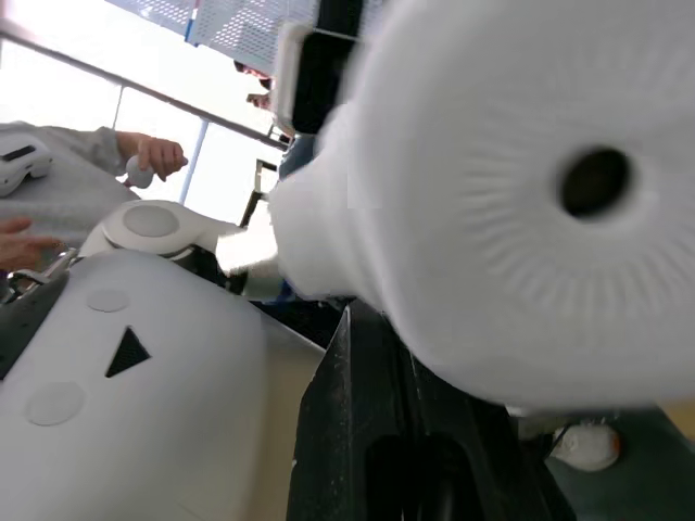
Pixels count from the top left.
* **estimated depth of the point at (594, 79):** 52 millimeters
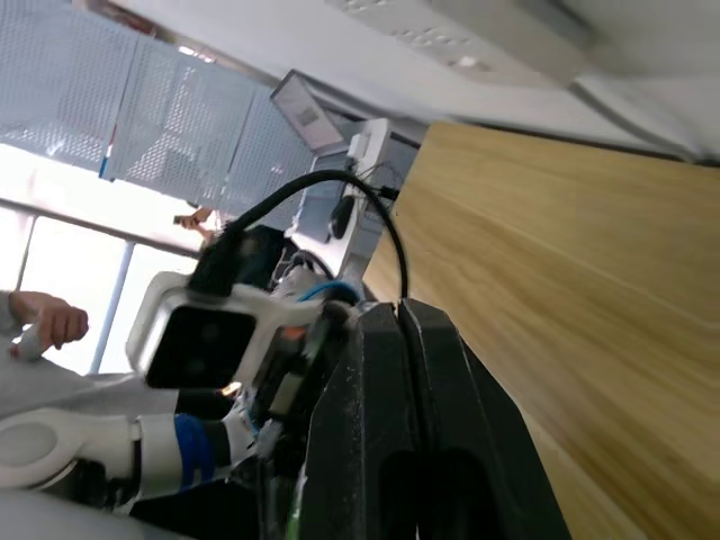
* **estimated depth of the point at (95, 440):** 320 millimeters
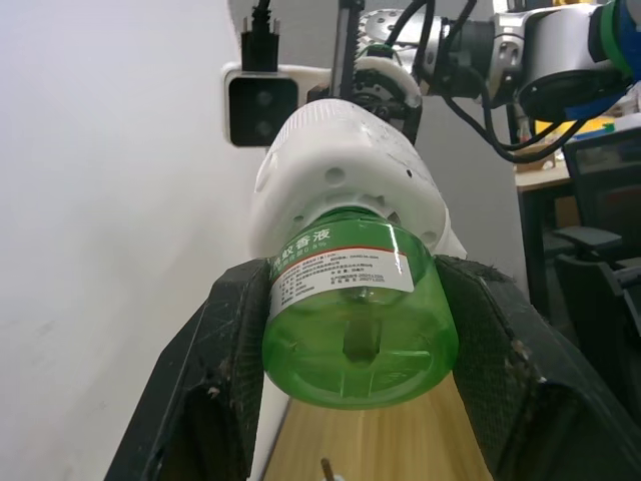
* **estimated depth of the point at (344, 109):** 119 millimeters
